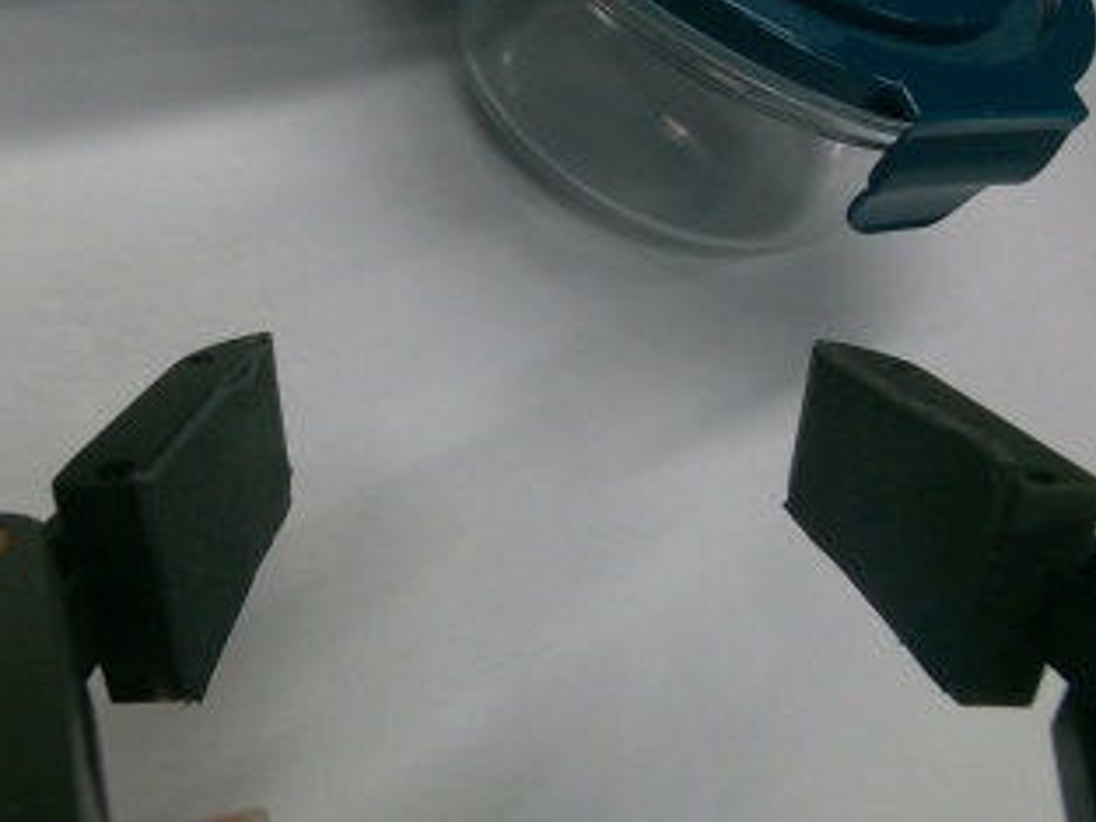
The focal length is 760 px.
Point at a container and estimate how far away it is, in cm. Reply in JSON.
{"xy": [719, 85], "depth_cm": 13.6}
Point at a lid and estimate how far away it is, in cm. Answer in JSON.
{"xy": [961, 61], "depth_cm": 14.4}
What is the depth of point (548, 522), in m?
0.143
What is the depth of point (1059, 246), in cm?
25.0
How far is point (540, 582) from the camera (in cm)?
13.7
